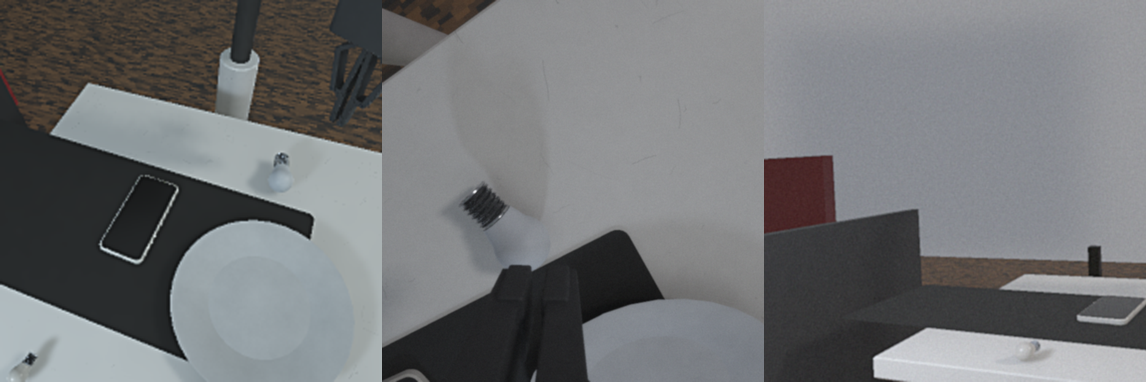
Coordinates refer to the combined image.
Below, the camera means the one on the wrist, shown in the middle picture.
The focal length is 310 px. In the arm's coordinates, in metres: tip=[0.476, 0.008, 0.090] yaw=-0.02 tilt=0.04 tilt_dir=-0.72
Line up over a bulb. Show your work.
Bulb: at (507, 228)
Where the gripper would land: (555, 166)
Offset right in the picture ≈ -0.031 m
Offset up in the picture ≈ -0.035 m
Picture right, in the arm's axes = (cos(yaw), sin(yaw)) = (cos(-0.02), sin(-0.02)) = (1.000, -0.020)
Picture up, in the arm's axes = (-sin(yaw), cos(yaw)) = (0.020, 1.000)
Move = offset right × picture right + offset up × picture up = -0.031 × (1.000, -0.020) + (-0.035) × (0.020, 1.000) = (-0.032, -0.034) m
Target = tip + move = (0.476, 0.008) + (-0.032, -0.034) = (0.444, -0.026) m
Distance to move = √((-0.032)² + (-0.034)²) = 0.047 m
Lined up to begin with (within 0.02 m)? 0.047 ≥ 0.02, so no
